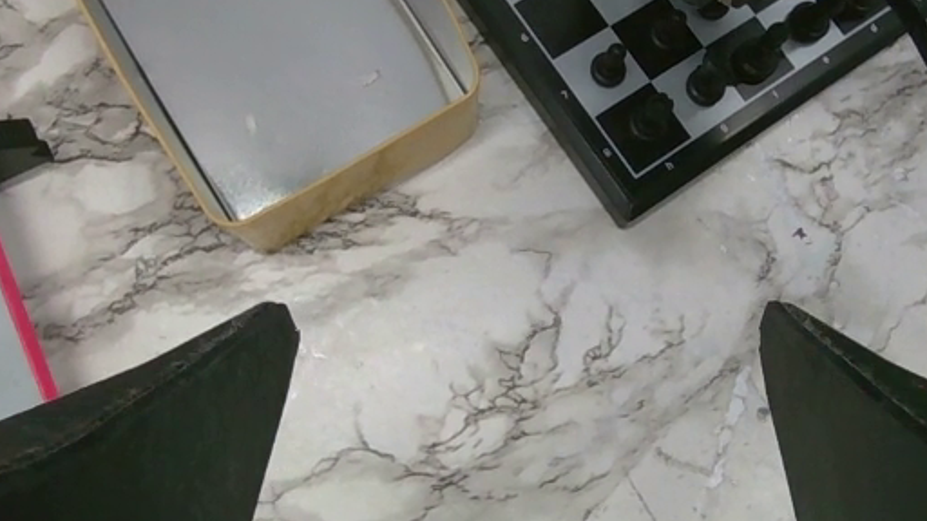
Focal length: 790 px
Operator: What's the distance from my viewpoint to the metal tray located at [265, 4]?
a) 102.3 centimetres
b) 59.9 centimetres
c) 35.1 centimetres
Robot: c)
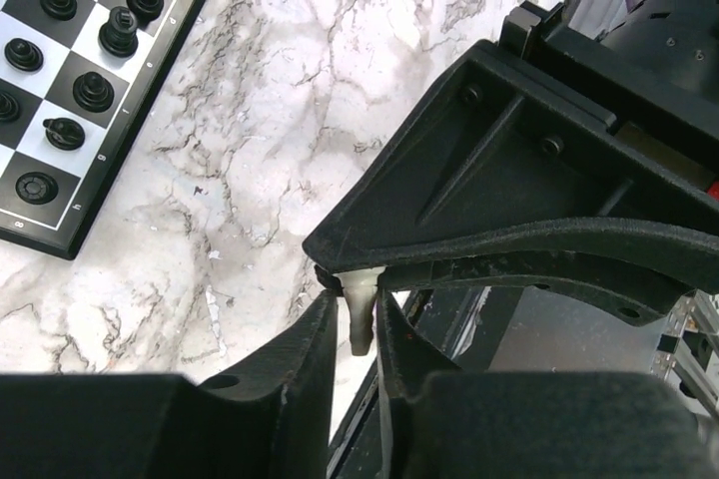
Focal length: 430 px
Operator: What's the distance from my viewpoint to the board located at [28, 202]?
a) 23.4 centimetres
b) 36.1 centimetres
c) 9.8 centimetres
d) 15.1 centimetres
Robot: a)
